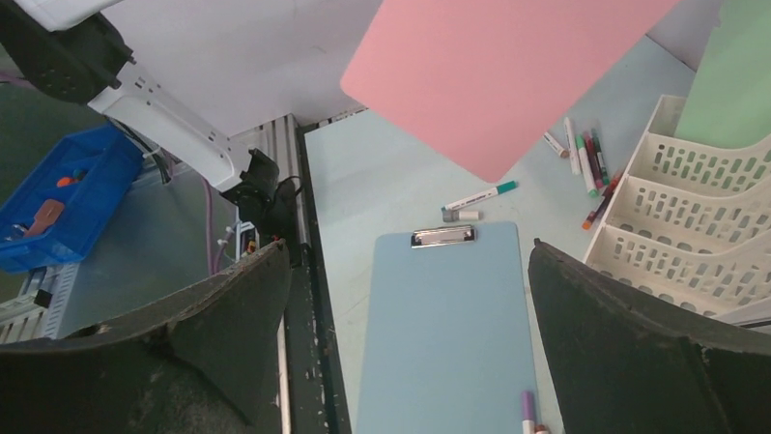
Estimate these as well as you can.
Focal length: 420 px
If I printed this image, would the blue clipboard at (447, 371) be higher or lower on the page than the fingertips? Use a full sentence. The blue clipboard at (447, 371) is lower in the image.
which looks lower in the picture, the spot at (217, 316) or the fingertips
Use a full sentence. The spot at (217, 316) is lower in the picture.
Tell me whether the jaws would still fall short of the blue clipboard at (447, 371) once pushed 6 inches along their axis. no
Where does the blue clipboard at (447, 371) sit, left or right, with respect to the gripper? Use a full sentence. To reach the blue clipboard at (447, 371), the hand has to go right.
